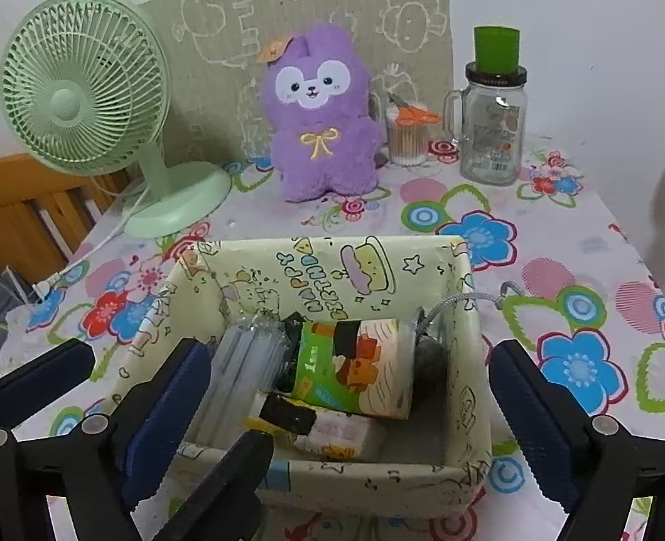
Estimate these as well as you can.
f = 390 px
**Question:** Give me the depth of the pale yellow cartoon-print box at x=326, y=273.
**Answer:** 10 inches.

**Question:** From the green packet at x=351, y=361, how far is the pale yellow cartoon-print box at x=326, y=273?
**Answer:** 3 inches.

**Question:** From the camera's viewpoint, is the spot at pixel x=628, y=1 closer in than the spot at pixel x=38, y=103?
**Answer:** No.

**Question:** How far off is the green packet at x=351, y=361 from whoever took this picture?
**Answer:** 8 inches.

